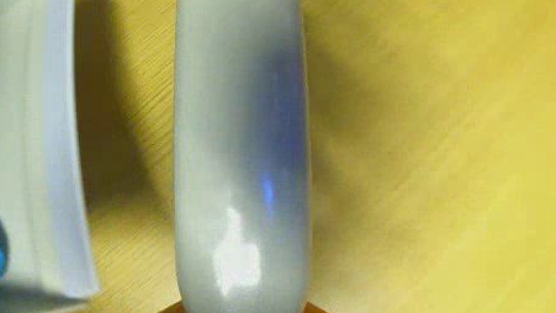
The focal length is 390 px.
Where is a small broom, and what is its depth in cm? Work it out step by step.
Pixel: (237, 116)
Edge pixels: (175, 247), (310, 247)
Size in pixels = 310 - 175 = 135 px
True size: about 3.4 cm
Distance from the camera = focal length * true size / size in pixels = 390 * 3.4 / 135 = 9.8 cm
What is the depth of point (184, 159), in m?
0.098
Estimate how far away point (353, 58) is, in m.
0.231
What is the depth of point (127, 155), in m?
0.236
